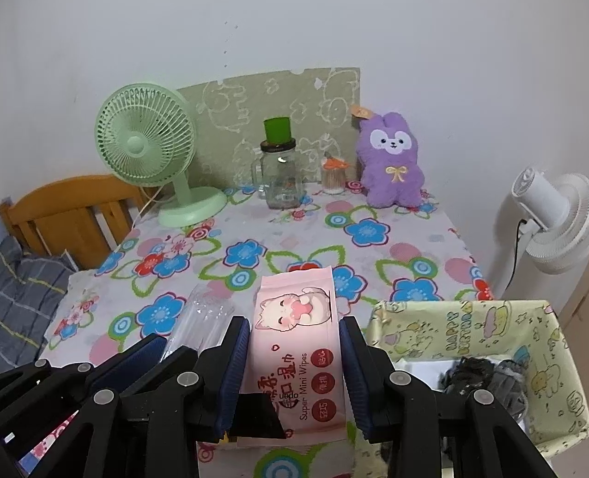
Q1. Depth check: which is nearer the camera, the spot at (418,346) or the spot at (277,84)?
A1. the spot at (418,346)

Q2. farther from camera: the spot at (274,407) than the spot at (344,95)? Yes or no?
A2. no

Q3. Camera-to-spot at (369,417) range? (Unit: cm)
A3. roughly 6.5 centimeters

Q4. The spot at (338,153) is it farther from camera than the spot at (476,425)? Yes or no?
A4. yes

